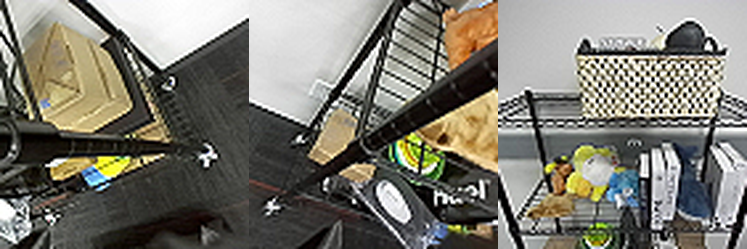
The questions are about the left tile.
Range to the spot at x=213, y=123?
41.5 inches
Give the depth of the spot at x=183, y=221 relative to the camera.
41.5 inches
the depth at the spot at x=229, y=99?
40.9 inches
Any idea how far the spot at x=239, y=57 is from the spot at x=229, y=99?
7.1 inches
